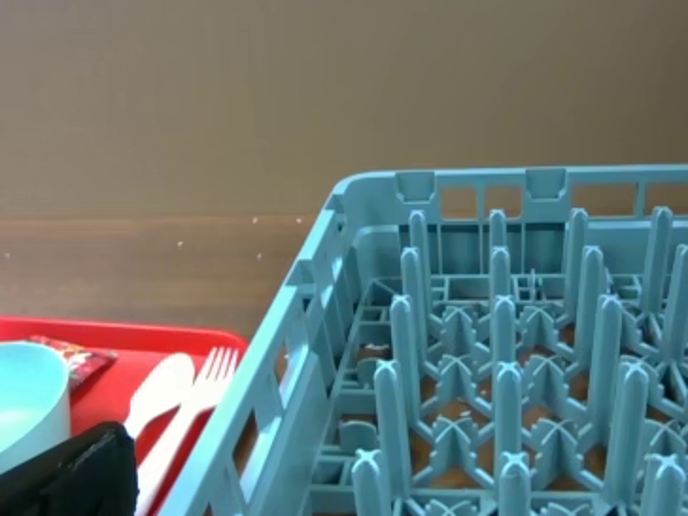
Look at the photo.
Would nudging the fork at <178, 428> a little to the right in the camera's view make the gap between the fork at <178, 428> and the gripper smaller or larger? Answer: Smaller.
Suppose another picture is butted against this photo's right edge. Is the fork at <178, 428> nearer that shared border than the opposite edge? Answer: No.
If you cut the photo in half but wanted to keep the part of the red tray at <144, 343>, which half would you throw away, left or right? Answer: Right.
